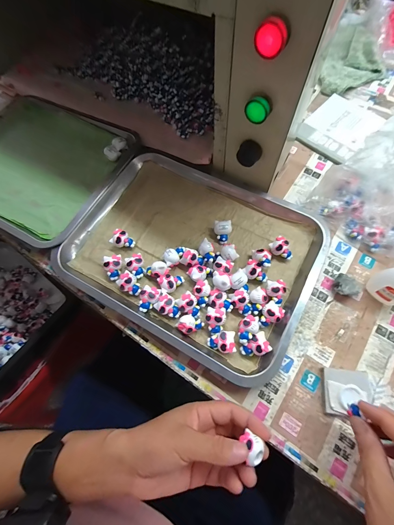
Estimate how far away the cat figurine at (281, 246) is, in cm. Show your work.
Opposite edges: (280, 235), (280, 257)
Real span ≈ 3.1 cm
Span in the image = 257 - 235 = 22 px
Focal length ≈ 250 px
Depth = focal length × real span / span in the image = 250 × 3.1 / 22 = 35.2 cm
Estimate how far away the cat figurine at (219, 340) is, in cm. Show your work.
Opposite edges: (206, 343), (235, 343)
Real span ≈ 3.5 cm
Span in the image = 235 - 206 = 29 px
Depth = focal length × real span / span in the image = 250 × 3.5 / 29 = 30.2 cm
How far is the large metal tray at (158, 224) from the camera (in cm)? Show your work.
Opposite edges: (93, 206), (299, 323)
Real span ≈ 34.8 cm
Span in the image = √((299 - 93)² + (323 - 206)²) = 237 px
Depth = focal length × real span / span in the image = 250 × 34.8 / 237 = 36.7 cm
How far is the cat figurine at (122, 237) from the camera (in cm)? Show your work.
Opposite edges: (108, 241), (134, 241)
Real span ≈ 3.9 cm
Span in the image = 134 - 108 = 26 px
Depth = focal length × real span / span in the image = 250 × 3.9 / 26 = 37.5 cm
